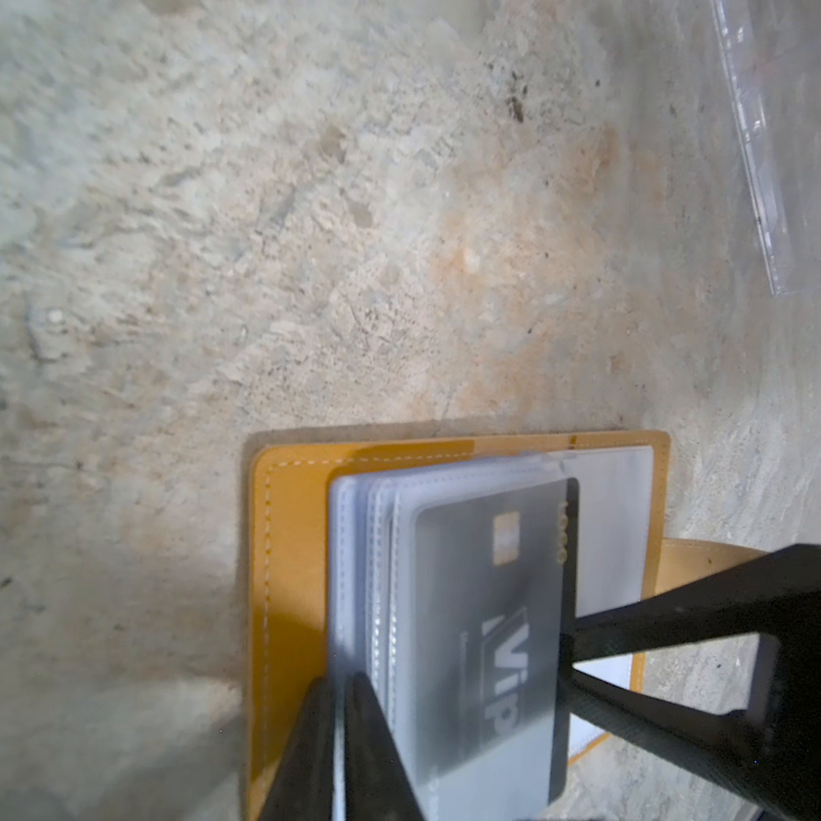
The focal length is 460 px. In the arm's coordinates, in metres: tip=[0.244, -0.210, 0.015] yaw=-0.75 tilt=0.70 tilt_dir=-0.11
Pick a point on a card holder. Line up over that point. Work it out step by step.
Card holder: at (293, 570)
Spot straight below the gripper: (333, 682)
Gap right in the image ≈ -0.010 m
Gap up in the image ≈ 0.026 m
Image right, in the arm's axes = (cos(yaw), sin(yaw)) = (cos(-0.75), sin(-0.75)) = (0.732, -0.682)
Image up, in the arm's axes = (-sin(yaw), cos(yaw)) = (0.682, 0.732)
Move = gap right × image right + gap up × image up = -0.010 × (0.732, -0.682) + 0.026 × (0.682, 0.732) = (0.010, 0.026) m
Target = tip + move = (0.244, -0.210) + (0.010, 0.026) = (0.254, -0.184) m
Distance to move = √(0.010² + 0.026²) = 0.028 m
Lined up before moving (within 0.02 m)? 0.028 ≥ 0.02, so no
